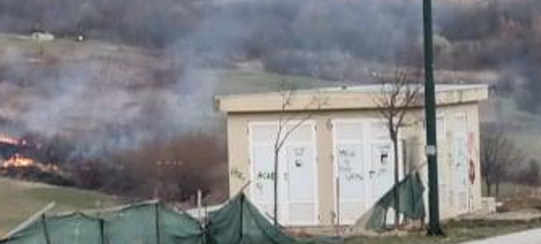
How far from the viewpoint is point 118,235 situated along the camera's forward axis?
26269mm

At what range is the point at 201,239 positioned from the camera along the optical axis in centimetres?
2843

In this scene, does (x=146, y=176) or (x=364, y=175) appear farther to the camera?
(x=146, y=176)

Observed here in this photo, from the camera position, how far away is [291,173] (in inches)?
1595

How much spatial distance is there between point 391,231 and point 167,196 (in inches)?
1119

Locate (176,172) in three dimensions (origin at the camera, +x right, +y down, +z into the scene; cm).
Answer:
(-345, 184, 6550)

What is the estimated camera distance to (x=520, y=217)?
3837 centimetres

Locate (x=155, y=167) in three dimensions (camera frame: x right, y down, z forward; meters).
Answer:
(-4.33, 1.71, 67.12)

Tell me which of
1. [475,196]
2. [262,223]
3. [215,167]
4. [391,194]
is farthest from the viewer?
[215,167]

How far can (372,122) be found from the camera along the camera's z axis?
4004 centimetres

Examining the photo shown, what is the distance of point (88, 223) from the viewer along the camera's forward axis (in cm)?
2577

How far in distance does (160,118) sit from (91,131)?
3.16m

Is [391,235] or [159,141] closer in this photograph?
[391,235]

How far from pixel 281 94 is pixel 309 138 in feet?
4.72

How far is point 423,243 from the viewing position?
1218 inches

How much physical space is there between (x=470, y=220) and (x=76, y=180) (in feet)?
110

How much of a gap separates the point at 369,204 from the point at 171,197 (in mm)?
22929

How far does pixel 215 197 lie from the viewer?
58.5 m

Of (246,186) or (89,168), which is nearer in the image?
(246,186)

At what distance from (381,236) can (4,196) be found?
113 feet

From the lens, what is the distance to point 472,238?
106 ft

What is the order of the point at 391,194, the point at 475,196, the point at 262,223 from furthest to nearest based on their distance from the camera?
1. the point at 475,196
2. the point at 391,194
3. the point at 262,223

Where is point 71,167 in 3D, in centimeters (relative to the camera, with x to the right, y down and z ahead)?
(-801, 182, 7168)
